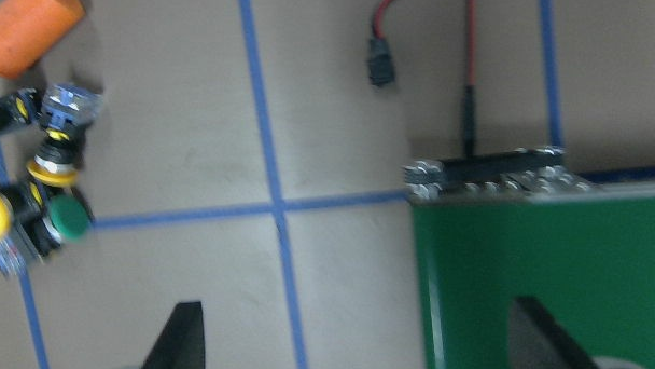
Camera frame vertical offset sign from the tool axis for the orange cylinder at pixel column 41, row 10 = up
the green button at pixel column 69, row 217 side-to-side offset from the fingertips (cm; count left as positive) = 22
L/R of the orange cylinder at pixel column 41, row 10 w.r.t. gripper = left
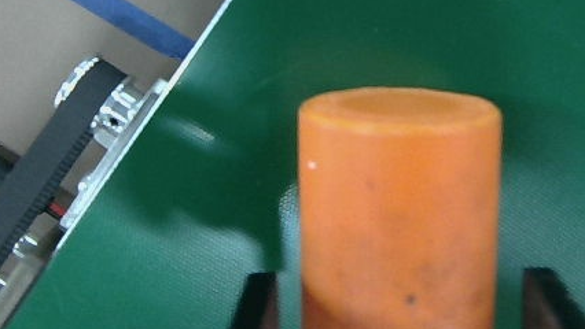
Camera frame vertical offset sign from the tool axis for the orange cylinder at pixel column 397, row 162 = up
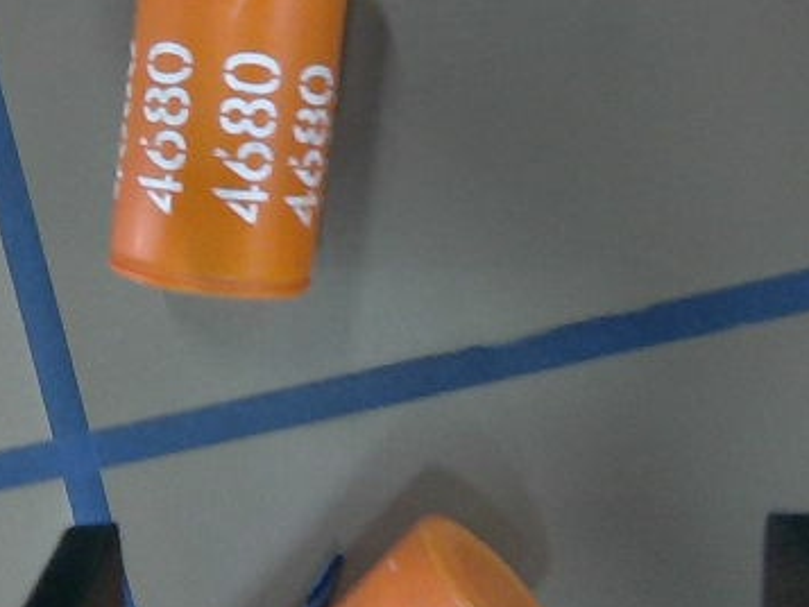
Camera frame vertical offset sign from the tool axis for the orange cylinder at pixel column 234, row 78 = up
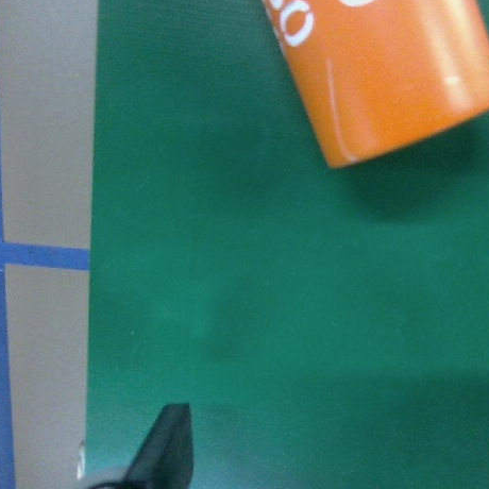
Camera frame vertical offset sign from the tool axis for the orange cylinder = up
